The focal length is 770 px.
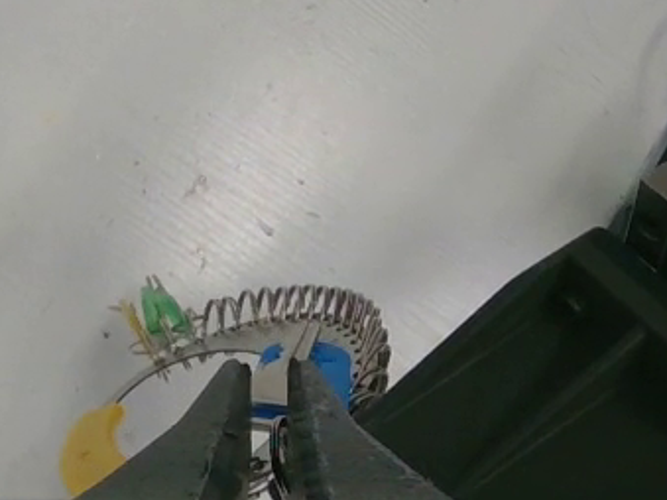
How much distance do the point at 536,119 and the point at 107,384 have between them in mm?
316

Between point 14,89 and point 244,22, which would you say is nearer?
point 14,89

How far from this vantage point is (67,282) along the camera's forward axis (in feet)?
1.416

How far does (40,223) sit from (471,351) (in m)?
0.333

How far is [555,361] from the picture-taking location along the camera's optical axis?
0.161 m

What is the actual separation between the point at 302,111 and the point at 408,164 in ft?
0.243

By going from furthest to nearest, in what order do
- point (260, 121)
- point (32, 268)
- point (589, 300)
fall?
point (260, 121) → point (32, 268) → point (589, 300)

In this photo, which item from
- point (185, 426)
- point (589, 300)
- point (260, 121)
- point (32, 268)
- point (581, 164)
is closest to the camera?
point (185, 426)

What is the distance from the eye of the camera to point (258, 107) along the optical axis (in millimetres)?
466

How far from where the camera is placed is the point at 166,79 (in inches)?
17.80

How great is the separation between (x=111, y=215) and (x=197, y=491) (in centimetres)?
37.2

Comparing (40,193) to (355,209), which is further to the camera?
(355,209)

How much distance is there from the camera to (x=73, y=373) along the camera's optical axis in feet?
1.409

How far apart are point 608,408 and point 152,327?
12.86 inches

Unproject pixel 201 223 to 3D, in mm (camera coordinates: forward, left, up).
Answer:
(453, 78, 16)

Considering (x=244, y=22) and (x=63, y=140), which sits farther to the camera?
(x=244, y=22)

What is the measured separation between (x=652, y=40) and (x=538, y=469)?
46.1 centimetres

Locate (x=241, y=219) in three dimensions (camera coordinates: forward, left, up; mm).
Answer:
(459, 56, 18)

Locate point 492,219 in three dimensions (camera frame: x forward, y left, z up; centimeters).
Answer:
(50.1, -10.0, 1.9)

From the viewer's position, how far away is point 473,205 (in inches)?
19.59

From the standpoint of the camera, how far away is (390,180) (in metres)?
0.484

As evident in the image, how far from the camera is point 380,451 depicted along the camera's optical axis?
95 mm

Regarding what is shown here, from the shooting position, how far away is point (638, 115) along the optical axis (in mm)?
532
